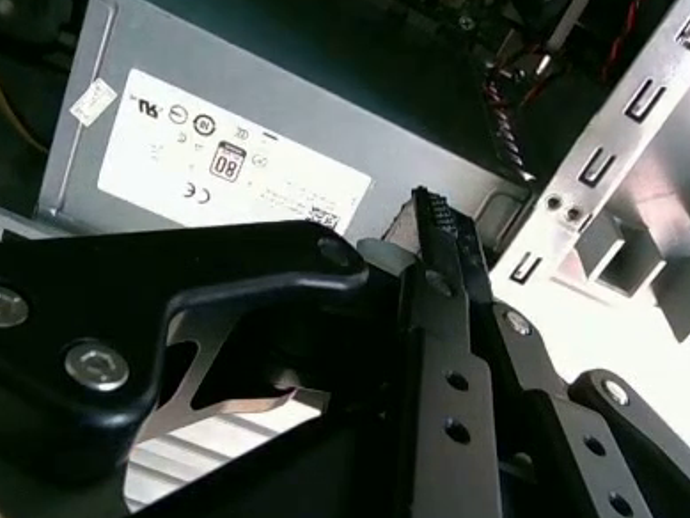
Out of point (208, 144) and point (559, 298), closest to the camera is point (208, 144).
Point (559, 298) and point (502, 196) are 9 inches apart.
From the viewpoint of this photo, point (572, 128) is 8 inches away.
